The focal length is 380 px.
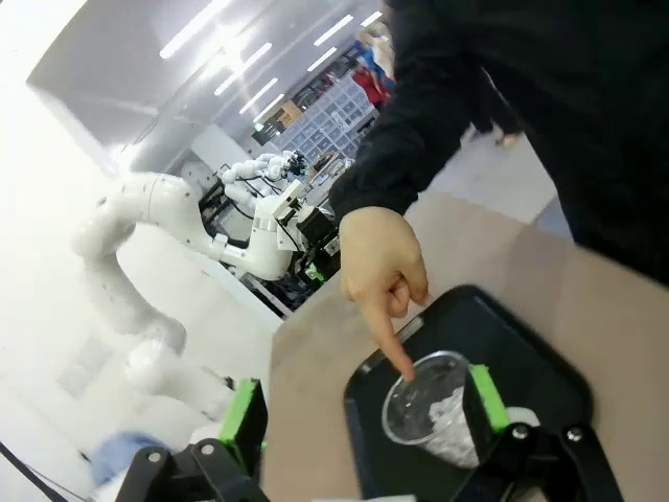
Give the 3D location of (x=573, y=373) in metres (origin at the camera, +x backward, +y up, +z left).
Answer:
(-0.301, -0.107, -0.232)

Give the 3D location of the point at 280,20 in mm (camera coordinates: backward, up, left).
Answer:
(-3745, 2866, 638)

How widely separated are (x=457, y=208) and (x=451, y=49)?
1.335ft

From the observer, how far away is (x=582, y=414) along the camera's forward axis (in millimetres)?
272

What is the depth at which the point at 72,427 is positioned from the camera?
193.8 cm

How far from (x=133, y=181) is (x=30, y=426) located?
2.55 metres

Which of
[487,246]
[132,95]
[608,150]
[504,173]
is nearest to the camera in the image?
[608,150]

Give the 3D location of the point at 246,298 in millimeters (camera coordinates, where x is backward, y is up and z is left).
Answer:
(-1936, -188, 468)

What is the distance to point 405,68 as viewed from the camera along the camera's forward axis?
433 millimetres

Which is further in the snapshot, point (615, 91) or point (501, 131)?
point (501, 131)

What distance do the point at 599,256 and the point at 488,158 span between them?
9.089 feet

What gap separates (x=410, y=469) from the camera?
1.228ft

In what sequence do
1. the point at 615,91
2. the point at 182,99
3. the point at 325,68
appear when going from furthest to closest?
1. the point at 325,68
2. the point at 182,99
3. the point at 615,91

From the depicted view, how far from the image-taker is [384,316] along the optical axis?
1.075 ft

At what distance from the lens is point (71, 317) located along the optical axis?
173.9 cm

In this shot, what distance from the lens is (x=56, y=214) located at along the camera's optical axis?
1.55 meters

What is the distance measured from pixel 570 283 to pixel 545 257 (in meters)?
0.07

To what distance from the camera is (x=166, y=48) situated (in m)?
2.53

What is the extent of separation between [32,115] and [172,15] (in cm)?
141.0

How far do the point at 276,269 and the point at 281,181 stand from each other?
2142mm

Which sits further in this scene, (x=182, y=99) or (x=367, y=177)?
(x=182, y=99)

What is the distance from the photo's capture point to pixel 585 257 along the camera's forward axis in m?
0.40

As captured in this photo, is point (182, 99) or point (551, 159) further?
point (182, 99)
